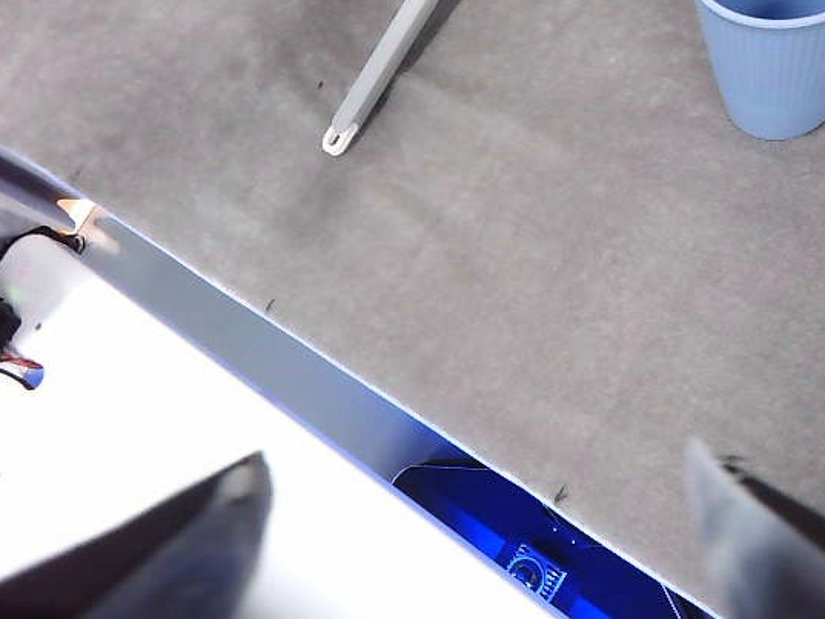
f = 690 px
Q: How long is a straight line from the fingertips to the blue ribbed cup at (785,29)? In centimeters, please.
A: I estimate 22 cm.
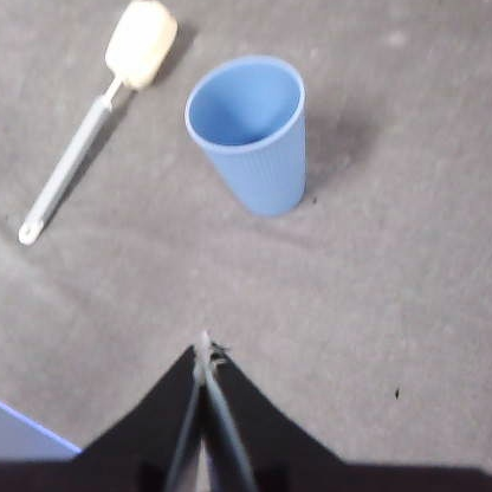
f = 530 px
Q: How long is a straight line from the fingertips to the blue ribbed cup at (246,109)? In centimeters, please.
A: I estimate 31 cm.
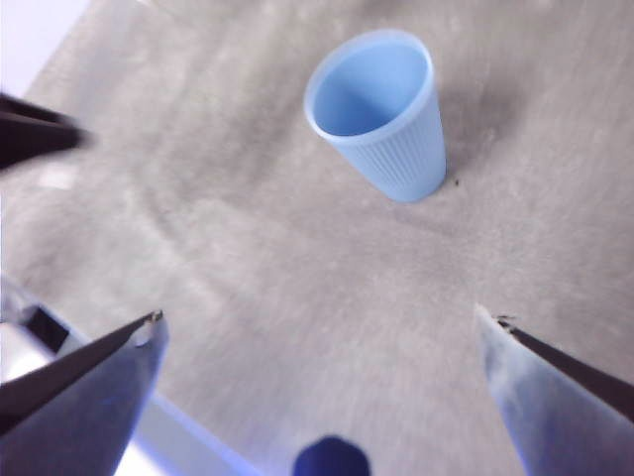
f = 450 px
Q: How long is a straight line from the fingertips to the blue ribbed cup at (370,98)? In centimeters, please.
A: I estimate 23 cm.
